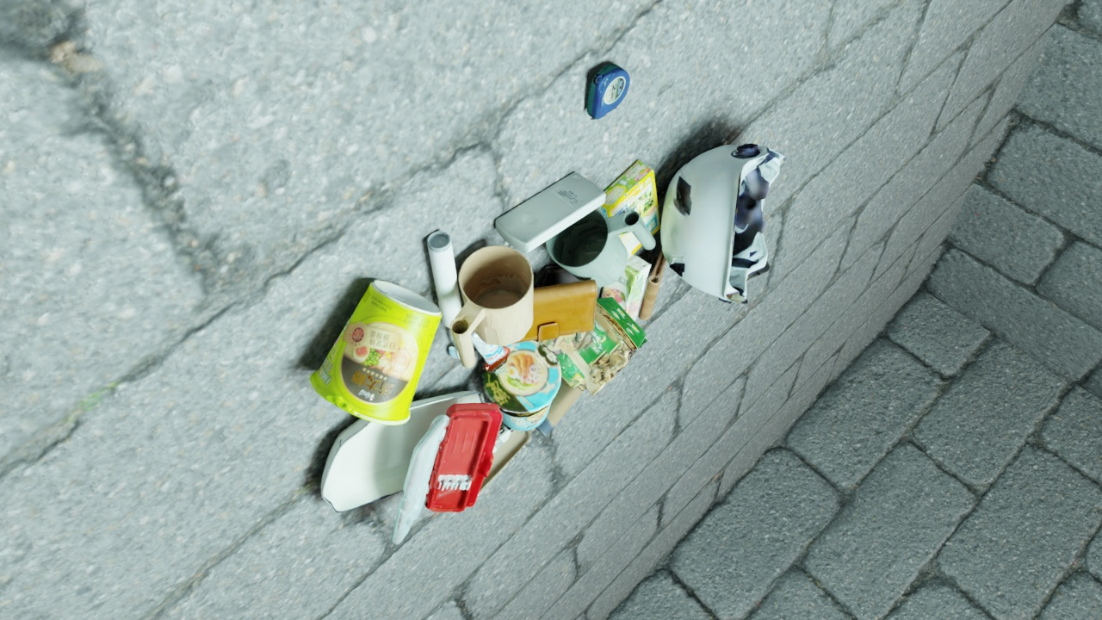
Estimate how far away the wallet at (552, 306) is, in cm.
104.6
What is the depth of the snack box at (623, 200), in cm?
110.2
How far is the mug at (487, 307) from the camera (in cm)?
92.1
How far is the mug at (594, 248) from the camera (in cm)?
101.7
